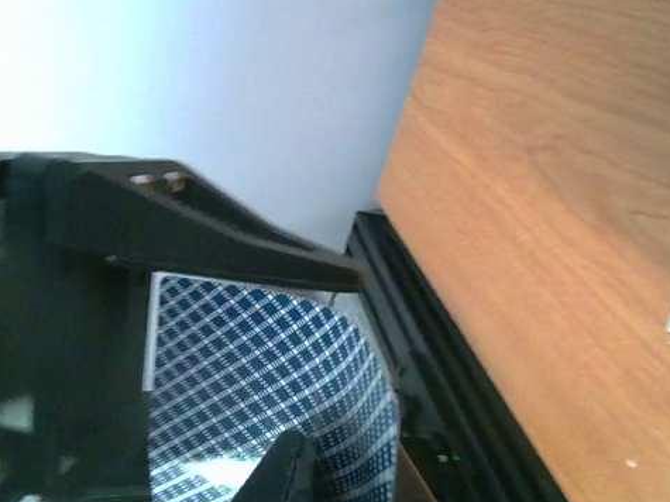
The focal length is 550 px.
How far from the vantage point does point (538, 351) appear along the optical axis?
27.7 centimetres

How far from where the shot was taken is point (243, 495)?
0.212ft

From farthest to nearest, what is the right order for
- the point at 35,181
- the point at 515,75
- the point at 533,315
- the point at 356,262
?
1. the point at 515,75
2. the point at 533,315
3. the point at 356,262
4. the point at 35,181

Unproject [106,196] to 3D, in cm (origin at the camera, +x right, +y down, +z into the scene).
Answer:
(-5.3, -1.3, 12.8)

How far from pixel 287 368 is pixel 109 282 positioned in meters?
0.075

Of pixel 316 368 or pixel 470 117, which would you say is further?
pixel 470 117

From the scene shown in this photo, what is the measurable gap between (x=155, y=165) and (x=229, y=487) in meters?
0.094

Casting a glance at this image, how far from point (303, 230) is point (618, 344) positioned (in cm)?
38.1

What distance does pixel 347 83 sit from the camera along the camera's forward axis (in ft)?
1.662

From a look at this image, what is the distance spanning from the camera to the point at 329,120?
521mm

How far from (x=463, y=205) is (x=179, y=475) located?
0.286 m

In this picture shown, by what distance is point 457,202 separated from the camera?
0.369 meters

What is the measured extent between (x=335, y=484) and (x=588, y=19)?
0.268m

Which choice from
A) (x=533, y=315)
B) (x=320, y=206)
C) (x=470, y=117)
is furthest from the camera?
(x=320, y=206)

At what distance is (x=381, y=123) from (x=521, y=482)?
352 millimetres

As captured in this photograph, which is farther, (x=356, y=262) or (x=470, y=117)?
(x=470, y=117)

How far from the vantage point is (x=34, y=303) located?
0.131m

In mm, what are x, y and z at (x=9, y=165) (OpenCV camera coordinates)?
(-77, -20, 130)

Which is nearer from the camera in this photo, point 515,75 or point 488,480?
point 488,480

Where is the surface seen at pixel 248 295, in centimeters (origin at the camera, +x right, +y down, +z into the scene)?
(-1.6, 0.8, 10.5)

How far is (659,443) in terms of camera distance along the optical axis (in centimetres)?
20.5

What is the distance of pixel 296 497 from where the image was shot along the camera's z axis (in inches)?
2.61

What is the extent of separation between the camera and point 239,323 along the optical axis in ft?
0.348
